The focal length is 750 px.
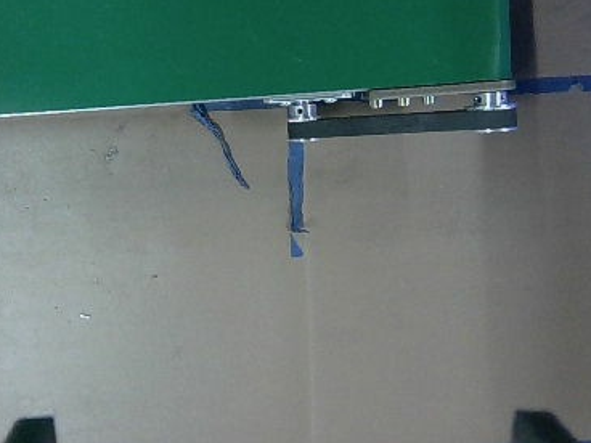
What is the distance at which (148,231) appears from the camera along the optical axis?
47.8cm

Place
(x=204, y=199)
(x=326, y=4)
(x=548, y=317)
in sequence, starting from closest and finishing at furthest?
(x=326, y=4) → (x=204, y=199) → (x=548, y=317)

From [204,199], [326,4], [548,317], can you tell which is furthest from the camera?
[548,317]

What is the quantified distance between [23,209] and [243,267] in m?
0.147

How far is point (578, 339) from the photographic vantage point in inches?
20.23

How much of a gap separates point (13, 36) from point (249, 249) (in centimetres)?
19.7

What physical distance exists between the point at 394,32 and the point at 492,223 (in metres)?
0.158

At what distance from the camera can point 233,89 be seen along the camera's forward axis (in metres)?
0.397

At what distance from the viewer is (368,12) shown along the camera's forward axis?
1.300 feet

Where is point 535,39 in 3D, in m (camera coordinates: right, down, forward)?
(0.150, -0.115, 0.478)

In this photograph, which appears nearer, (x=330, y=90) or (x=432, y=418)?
(x=330, y=90)

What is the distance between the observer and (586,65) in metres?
0.483

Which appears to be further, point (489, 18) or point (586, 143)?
point (586, 143)

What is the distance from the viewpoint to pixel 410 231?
19.38 inches

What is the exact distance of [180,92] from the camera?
1.295 feet

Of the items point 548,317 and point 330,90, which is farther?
point 548,317

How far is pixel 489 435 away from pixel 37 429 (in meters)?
0.432

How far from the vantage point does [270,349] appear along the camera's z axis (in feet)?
1.632

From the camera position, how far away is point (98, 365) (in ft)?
1.607

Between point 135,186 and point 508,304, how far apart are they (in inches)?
9.96

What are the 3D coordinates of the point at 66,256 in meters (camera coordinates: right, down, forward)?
(-0.148, 0.023, 0.476)

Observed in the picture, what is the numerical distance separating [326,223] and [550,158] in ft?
0.485

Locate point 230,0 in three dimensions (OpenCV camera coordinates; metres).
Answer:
(-0.034, -0.118, 0.390)
